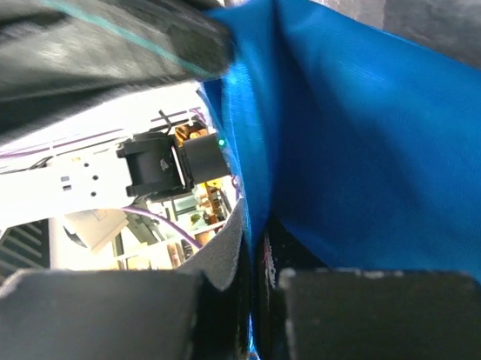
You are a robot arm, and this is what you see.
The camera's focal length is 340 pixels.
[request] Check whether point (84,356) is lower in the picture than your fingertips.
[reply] Yes.
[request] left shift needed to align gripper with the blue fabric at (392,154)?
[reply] No.
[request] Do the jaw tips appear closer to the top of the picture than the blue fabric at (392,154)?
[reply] No.
